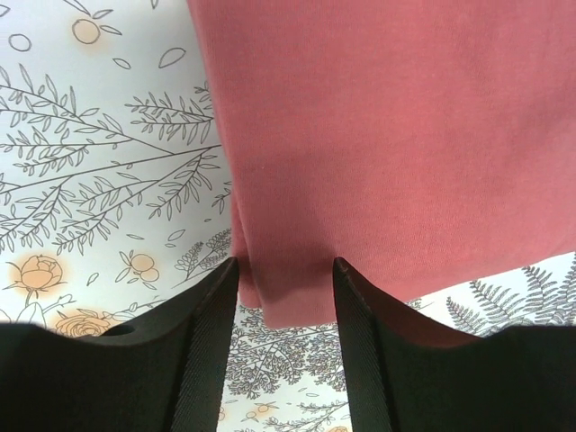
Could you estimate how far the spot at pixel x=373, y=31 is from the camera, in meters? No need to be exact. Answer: 0.13
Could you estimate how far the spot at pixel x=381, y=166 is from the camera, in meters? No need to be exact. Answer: 0.15
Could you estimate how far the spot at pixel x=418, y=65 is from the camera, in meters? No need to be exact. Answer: 0.13
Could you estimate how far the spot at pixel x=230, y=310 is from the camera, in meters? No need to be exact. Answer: 0.13
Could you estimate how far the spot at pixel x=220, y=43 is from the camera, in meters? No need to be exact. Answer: 0.12
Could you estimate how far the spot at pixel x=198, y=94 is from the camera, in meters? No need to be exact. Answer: 0.14
